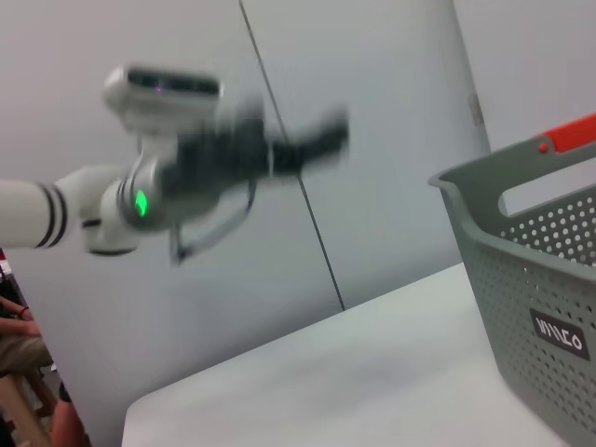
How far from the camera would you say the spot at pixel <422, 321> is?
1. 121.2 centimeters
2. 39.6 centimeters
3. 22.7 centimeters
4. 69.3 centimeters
4

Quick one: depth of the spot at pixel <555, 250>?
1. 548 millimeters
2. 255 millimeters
1

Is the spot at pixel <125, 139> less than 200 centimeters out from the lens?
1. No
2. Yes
2

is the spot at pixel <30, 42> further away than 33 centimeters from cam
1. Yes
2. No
1

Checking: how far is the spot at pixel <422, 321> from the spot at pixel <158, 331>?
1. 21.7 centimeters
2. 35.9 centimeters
2

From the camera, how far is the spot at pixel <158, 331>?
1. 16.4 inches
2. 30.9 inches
2

